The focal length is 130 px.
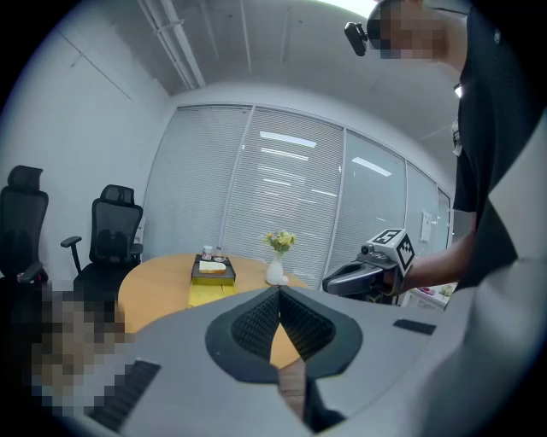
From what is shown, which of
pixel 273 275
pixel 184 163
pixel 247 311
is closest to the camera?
pixel 247 311

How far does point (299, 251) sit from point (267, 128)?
1.35 meters

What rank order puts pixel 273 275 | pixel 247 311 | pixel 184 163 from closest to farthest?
pixel 247 311 → pixel 273 275 → pixel 184 163

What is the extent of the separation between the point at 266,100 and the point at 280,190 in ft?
3.86

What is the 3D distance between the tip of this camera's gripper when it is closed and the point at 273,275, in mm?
664

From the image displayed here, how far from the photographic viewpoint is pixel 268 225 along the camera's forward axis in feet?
4.03

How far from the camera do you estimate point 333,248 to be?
4.071 ft

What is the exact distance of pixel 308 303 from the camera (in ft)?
0.24

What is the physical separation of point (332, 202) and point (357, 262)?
1.12 m

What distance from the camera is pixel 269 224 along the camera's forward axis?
4.031ft

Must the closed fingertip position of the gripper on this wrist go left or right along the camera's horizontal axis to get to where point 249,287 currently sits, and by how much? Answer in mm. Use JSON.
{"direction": "left", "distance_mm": 145}

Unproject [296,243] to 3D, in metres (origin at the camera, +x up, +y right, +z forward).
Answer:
(-0.237, 0.207, 1.235)

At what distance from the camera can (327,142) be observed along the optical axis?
4.127 ft

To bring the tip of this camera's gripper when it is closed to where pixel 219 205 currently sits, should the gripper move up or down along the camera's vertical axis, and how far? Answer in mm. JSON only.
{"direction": "up", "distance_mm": 195}

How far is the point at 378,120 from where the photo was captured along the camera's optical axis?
1.29 m

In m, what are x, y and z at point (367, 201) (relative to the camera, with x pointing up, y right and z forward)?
(0.208, 1.034, 1.263)

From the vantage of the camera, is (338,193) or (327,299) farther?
(338,193)

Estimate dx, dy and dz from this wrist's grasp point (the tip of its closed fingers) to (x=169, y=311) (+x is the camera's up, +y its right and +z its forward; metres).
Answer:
(-0.258, -0.364, 0.198)

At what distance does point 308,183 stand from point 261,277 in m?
0.97

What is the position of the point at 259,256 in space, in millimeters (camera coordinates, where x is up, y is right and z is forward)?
(-361, -150, 1221)

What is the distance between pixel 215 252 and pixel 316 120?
168.6 centimetres

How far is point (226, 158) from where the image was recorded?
122.3cm

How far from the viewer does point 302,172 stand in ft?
4.08

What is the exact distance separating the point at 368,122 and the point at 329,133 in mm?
741

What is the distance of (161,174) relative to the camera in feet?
3.93

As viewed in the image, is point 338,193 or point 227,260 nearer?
point 227,260

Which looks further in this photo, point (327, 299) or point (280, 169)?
point (280, 169)
